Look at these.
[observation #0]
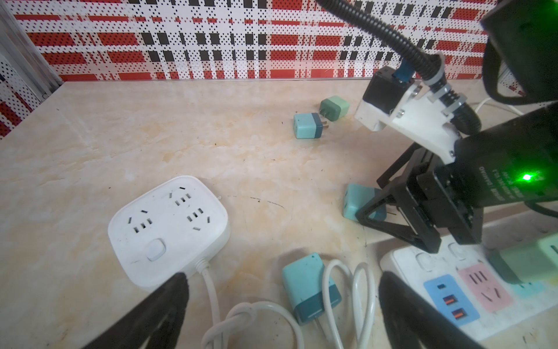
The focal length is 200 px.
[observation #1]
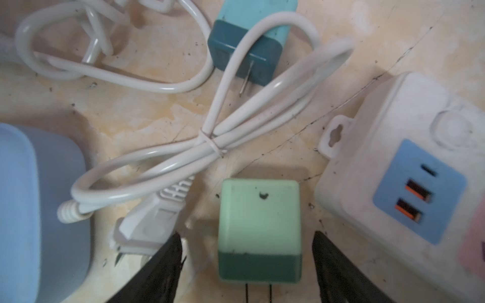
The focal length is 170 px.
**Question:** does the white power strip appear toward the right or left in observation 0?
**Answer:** left

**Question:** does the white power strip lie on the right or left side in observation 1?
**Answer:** right

